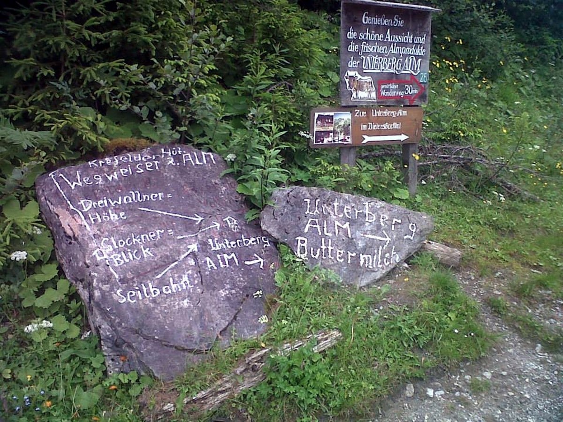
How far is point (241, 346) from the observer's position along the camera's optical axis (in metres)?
4.00

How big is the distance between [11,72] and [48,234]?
1676 millimetres

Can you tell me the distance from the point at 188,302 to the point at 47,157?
6.44 ft

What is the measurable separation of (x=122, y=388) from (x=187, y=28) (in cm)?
360

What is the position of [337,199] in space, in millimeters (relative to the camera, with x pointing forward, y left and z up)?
(5188, -545, 116)

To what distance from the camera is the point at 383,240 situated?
5.06 meters

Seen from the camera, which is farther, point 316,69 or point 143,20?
point 316,69

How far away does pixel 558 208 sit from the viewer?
22.1ft

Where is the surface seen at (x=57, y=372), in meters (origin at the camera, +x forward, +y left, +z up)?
(3.90, 1.63, -1.18)

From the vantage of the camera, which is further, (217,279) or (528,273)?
(528,273)

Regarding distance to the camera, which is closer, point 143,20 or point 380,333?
point 380,333

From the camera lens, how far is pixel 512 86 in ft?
34.4

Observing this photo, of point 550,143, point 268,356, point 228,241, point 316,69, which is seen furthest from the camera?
point 550,143

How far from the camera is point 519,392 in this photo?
3.96 m

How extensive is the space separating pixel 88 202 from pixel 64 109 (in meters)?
1.02

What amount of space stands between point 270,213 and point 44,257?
1.97 metres

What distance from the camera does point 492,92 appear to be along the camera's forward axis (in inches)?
387

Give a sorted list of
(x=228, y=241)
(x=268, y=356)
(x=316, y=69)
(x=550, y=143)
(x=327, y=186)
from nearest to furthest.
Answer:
(x=268, y=356), (x=228, y=241), (x=327, y=186), (x=316, y=69), (x=550, y=143)

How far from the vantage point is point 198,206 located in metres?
4.94

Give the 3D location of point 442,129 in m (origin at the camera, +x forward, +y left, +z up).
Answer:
(7.46, -2.25, 1.14)

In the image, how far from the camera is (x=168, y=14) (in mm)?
5480

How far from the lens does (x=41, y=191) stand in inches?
185

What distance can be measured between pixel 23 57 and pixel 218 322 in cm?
313
